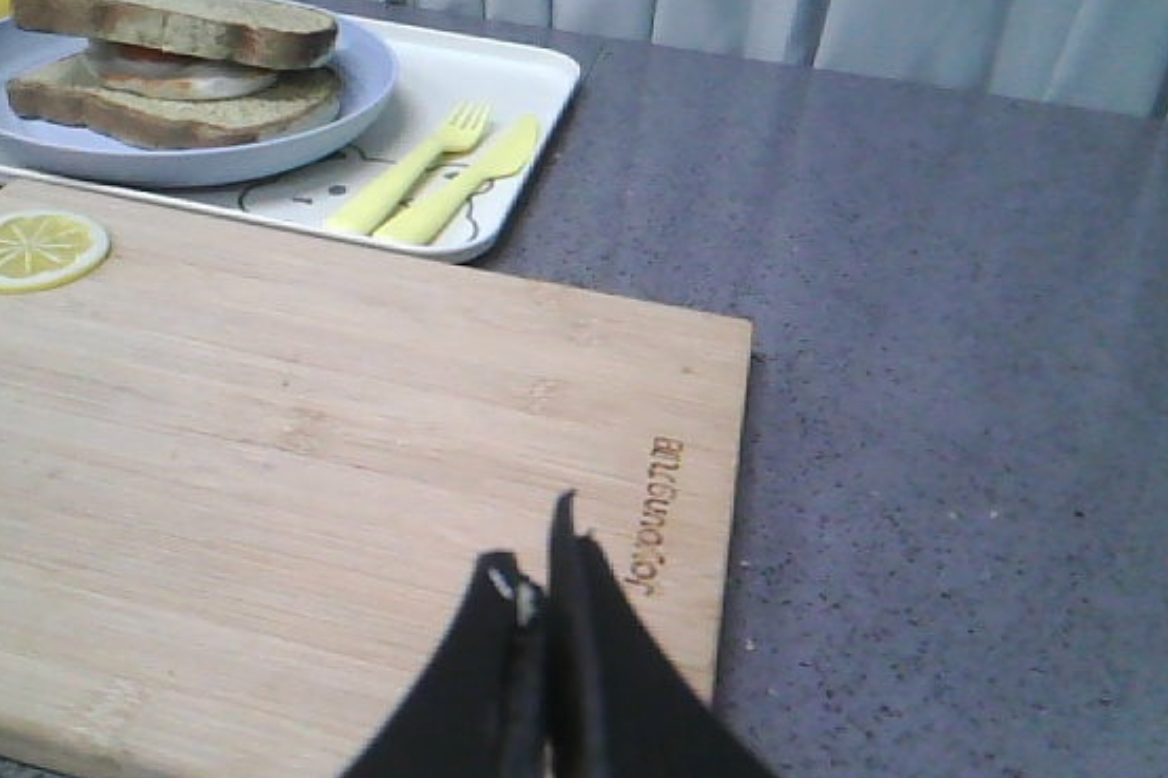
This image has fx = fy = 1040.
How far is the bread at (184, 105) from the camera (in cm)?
50.9
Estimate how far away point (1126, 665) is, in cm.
31.2
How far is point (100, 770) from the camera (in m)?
0.253
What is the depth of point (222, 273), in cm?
41.6
